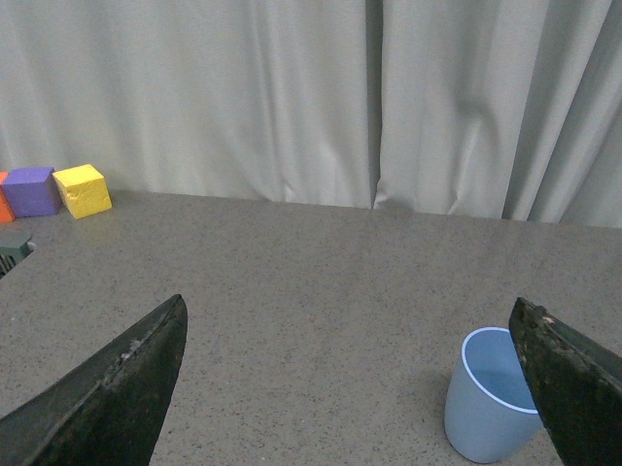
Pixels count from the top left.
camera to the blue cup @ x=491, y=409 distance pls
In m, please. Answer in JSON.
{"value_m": 0.276}
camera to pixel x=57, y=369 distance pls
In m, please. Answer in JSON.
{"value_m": 0.383}
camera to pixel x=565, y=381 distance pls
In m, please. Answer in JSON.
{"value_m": 0.076}
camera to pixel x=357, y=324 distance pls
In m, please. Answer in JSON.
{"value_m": 0.455}
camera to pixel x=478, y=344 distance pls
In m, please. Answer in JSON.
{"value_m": 0.326}
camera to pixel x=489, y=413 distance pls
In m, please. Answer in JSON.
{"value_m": 0.280}
